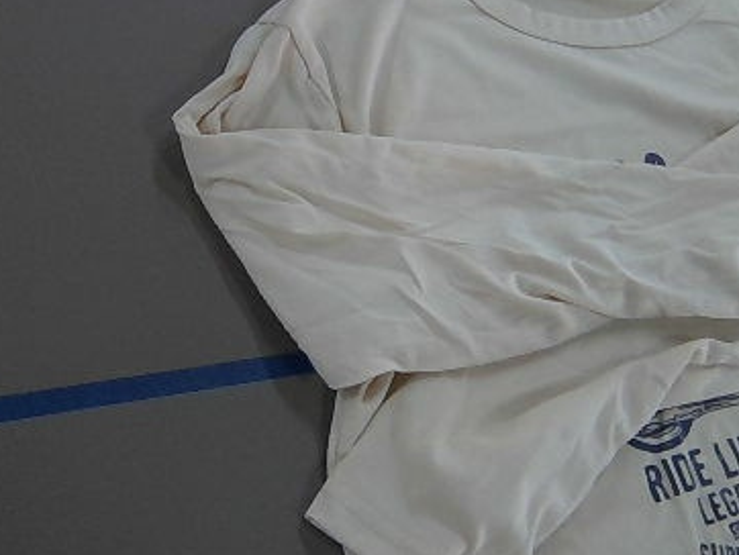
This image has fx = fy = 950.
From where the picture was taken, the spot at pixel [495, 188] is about 463 millimetres away.
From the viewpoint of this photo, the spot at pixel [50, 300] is 380 millimetres away.
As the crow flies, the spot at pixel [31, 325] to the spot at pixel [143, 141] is 97 millimetres.
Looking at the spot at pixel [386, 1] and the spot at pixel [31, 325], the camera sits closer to the spot at pixel [31, 325].
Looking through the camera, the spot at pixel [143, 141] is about 418 millimetres away.
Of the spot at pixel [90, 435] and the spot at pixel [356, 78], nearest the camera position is the spot at pixel [90, 435].
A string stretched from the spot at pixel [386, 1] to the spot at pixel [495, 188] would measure 115 millimetres.
